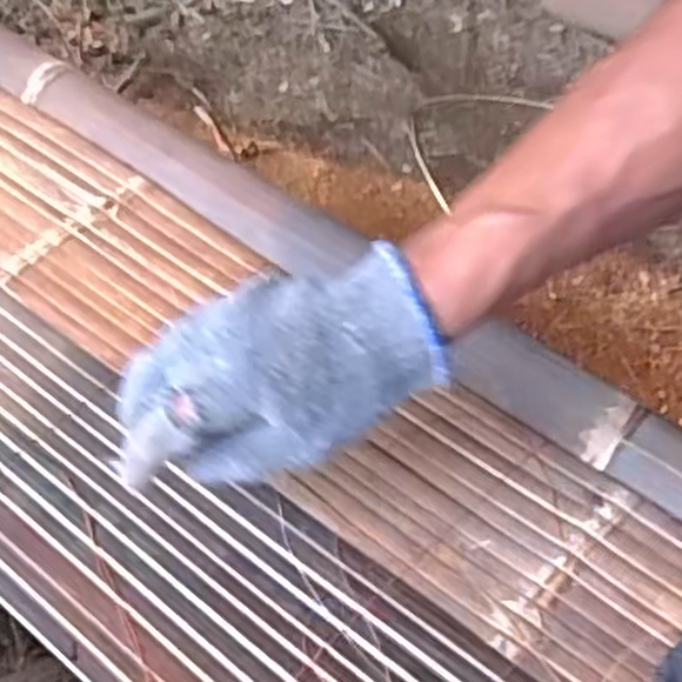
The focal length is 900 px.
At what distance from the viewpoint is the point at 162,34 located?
4.533 feet

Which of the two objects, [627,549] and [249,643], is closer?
[249,643]

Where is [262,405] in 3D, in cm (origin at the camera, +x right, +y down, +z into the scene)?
(-3.5, 2.8, 39.4)

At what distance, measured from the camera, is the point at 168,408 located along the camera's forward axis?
397 millimetres

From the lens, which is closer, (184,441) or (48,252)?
(184,441)

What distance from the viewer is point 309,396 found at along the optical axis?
0.391 m

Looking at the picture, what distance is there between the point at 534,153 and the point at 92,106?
16.77 inches

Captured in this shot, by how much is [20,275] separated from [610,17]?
3.324 feet

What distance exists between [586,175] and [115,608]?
299mm

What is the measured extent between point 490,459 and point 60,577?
0.260m

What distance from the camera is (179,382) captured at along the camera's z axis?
1.314 ft

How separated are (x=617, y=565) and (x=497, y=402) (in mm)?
121

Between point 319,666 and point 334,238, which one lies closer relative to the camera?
point 319,666

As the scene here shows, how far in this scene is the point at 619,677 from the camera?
45.1cm

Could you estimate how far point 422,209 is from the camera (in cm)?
113.9

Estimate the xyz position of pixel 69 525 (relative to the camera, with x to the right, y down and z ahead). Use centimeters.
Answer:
(-15.0, 10.1, 47.7)

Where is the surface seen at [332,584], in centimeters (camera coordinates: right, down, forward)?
(-0.5, 13.0, 47.1)

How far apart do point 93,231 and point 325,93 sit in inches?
28.68

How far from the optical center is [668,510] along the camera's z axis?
21.08 inches

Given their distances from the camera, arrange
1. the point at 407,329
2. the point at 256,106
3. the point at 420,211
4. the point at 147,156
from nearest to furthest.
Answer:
1. the point at 407,329
2. the point at 147,156
3. the point at 420,211
4. the point at 256,106

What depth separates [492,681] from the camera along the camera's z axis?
17.49 inches

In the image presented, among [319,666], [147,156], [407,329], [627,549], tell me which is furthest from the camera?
[147,156]

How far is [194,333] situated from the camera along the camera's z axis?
41.1 cm
